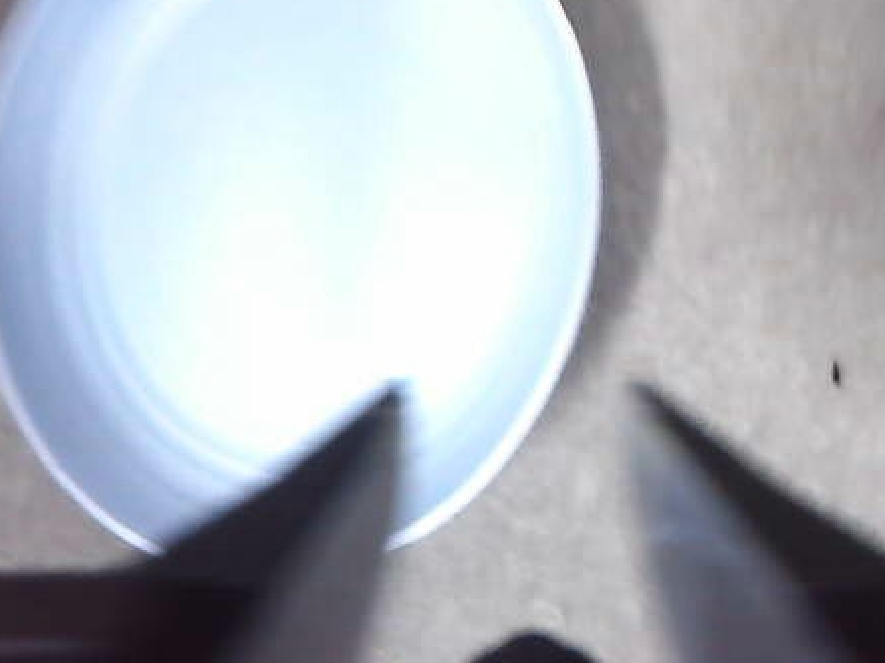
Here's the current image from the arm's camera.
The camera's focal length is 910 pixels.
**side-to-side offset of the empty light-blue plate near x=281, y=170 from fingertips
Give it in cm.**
left: 7.0 centimetres

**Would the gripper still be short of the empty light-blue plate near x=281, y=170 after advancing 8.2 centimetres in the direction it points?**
yep

